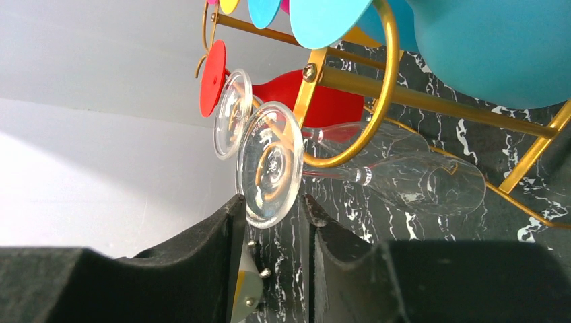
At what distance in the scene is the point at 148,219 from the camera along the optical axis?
3.081ft

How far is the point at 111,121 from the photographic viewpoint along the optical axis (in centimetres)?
95.9

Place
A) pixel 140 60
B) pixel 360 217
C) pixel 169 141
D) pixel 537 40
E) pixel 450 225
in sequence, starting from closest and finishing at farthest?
pixel 537 40
pixel 450 225
pixel 360 217
pixel 140 60
pixel 169 141

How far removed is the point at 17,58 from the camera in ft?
2.254

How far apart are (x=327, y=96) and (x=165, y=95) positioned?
2.348ft

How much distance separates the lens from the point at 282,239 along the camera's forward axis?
0.805m

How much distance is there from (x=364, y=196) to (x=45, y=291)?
0.554m

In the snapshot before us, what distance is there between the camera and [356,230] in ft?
1.853

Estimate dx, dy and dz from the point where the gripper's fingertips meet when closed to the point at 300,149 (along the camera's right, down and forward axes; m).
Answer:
(0.015, -0.024, -0.015)

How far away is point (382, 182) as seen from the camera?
20.9cm

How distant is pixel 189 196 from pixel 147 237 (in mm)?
186

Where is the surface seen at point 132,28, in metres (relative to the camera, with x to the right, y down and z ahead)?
(-0.329, -0.292, 0.621)

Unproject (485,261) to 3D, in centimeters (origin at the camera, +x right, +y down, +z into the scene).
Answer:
(2.2, 1.1, 3.2)

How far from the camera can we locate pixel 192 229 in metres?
0.096

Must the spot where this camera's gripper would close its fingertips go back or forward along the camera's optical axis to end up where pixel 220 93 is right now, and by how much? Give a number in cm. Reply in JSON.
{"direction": "forward", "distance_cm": 11.1}

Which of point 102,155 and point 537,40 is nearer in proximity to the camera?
point 537,40

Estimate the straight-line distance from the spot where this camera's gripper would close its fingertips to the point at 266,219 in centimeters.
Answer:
1.3

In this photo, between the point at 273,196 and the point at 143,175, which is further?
the point at 143,175

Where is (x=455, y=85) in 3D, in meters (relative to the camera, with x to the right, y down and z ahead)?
(0.105, -0.049, 0.179)

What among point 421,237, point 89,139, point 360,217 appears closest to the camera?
point 421,237

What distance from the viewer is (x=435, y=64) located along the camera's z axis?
16.7cm

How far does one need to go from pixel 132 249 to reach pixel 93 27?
24.57 inches

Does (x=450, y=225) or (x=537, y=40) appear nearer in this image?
(x=537, y=40)

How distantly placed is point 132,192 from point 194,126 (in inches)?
12.63

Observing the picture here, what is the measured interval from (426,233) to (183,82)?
2.368 feet

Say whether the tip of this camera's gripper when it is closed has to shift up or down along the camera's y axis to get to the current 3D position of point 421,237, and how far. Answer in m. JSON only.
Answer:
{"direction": "down", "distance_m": 0.095}

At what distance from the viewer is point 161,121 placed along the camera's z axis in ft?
3.415
